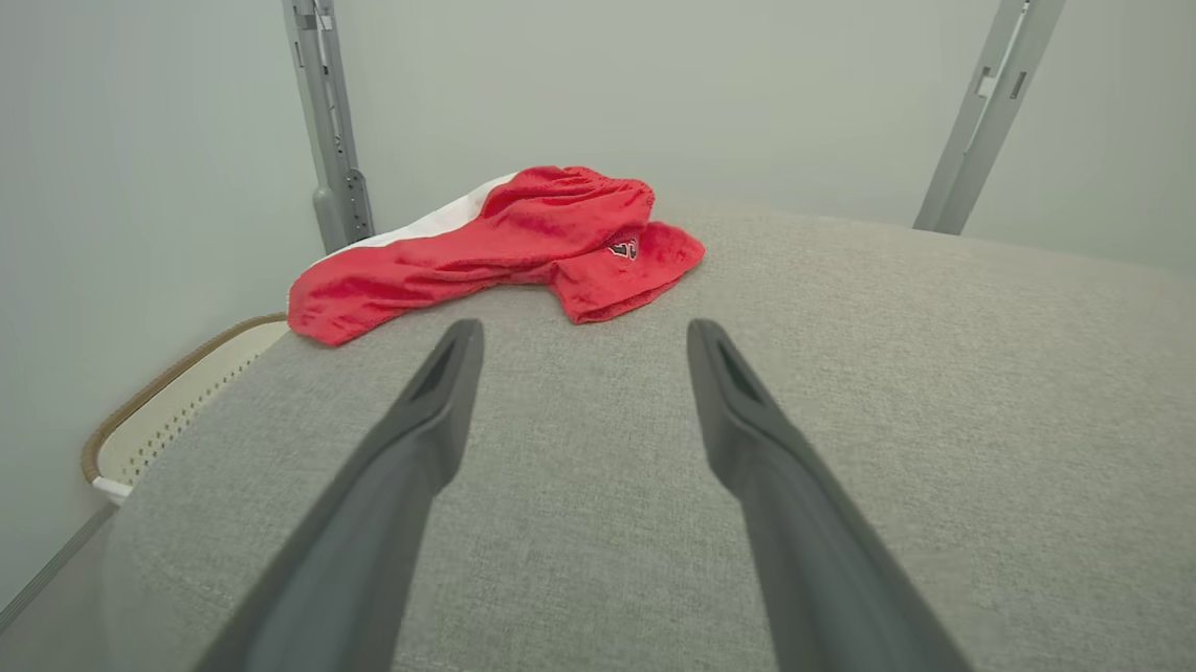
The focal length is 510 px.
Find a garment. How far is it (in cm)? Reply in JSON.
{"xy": [561, 233], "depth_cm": 36.9}
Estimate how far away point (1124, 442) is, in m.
0.254
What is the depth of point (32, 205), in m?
0.419
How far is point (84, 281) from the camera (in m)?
0.472
